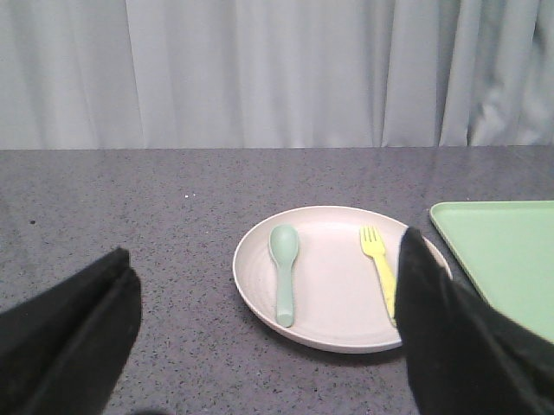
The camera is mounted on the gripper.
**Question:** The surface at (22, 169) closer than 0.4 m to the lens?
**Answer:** No.

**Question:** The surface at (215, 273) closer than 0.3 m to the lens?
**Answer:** No.

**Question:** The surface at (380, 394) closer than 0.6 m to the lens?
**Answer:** Yes.

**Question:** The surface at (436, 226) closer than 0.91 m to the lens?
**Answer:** Yes.

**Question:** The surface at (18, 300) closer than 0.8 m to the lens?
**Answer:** Yes.

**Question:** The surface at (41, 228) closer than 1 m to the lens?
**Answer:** Yes.

